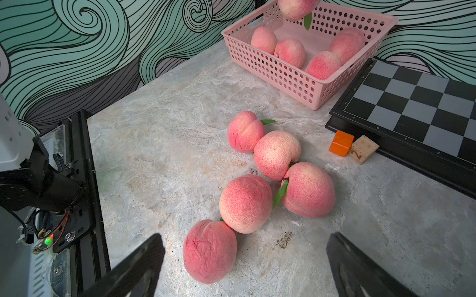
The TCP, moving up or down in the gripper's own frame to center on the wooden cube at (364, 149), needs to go 39 mm down.
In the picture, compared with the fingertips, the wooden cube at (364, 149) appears higher.
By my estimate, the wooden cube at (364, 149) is 277 mm from the camera.
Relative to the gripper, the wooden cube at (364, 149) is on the right.
